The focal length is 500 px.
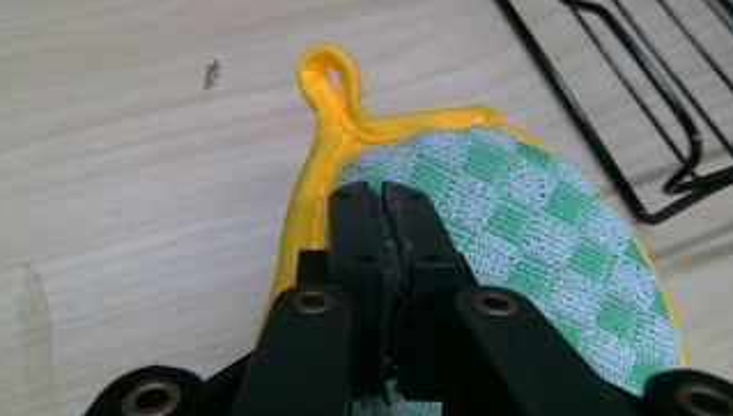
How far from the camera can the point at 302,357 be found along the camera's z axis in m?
0.06

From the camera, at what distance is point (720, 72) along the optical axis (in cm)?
23.4

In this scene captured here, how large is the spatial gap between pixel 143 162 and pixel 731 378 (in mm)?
228

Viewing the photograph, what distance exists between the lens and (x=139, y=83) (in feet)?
0.67

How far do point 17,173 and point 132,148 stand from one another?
44mm

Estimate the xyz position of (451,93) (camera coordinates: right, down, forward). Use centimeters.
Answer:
(3.6, -5.0, 21.8)

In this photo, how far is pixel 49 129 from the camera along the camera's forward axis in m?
0.19

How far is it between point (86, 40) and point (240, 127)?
8.4 centimetres

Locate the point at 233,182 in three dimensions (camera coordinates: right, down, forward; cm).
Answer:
(-5.2, -1.0, 19.2)

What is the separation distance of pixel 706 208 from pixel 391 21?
6.01 inches

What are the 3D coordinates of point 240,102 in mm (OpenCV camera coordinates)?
(-53, -45, 206)

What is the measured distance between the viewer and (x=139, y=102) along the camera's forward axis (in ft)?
0.66

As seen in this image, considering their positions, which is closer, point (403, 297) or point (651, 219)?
point (403, 297)

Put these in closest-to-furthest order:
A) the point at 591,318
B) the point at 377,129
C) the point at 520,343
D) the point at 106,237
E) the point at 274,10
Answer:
the point at 520,343, the point at 591,318, the point at 377,129, the point at 106,237, the point at 274,10

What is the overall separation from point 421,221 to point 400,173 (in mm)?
38

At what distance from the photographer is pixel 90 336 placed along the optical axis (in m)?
0.17

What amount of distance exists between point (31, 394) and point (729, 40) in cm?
32.5

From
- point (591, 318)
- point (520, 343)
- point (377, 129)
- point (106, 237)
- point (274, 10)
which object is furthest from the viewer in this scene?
point (274, 10)

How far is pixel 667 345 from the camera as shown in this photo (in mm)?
120

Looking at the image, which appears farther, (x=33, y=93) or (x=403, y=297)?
(x=33, y=93)

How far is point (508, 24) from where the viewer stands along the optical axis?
0.775ft

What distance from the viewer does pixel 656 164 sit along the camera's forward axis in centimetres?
21.3

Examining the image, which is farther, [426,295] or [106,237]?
[106,237]
